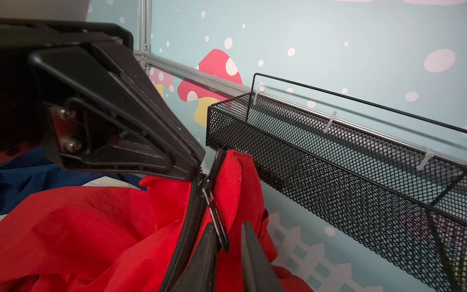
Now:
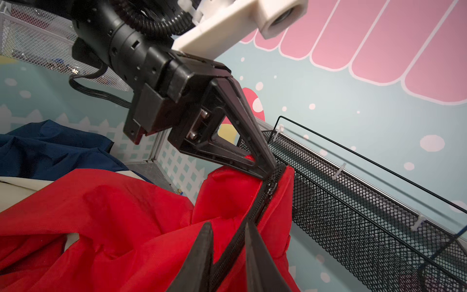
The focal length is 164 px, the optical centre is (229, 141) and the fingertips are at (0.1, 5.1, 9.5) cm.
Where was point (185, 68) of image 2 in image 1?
out of view
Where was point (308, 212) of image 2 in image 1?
[295, 180]
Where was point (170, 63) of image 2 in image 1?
out of view
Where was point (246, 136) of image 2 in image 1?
[140, 131]
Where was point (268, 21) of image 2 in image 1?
out of view
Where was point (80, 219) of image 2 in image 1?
[34, 258]
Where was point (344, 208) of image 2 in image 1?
[334, 170]
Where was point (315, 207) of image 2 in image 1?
[302, 174]
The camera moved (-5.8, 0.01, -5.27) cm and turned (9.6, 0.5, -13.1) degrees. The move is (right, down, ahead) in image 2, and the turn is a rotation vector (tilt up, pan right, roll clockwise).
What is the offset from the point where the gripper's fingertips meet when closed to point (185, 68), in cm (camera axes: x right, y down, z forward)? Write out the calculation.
Match in image 1: out of view, so can't triangulate
Depth by eye ≈ 9.7 cm
Right of the camera ≈ -2.6 cm
Down from the camera ≈ -4.0 cm
From the fingertips = (right, down, depth) − fingertips = (-2.6, -4.0, 9.7) − (0.1, 5.1, 9.5) = (-2.7, -9.1, 0.2) cm
Is that point where the fingertips would close? no
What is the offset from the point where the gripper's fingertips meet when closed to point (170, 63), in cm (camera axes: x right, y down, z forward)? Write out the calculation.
Match in image 1: out of view, so can't triangulate
Depth by eye ≈ 9.7 cm
Right of the camera ≈ -3.6 cm
Down from the camera ≈ -4.3 cm
From the fingertips = (right, down, depth) − fingertips = (-3.6, -4.3, 9.7) − (0.1, 5.1, 9.5) = (-3.7, -9.4, 0.2) cm
Is that point where the fingertips would close? no
